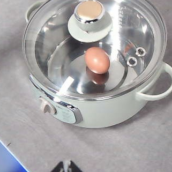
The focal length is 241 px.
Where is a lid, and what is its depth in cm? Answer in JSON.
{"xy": [52, 41], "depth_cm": 50.3}
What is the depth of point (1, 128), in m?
0.519
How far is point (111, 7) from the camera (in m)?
0.446
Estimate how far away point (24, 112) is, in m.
0.527
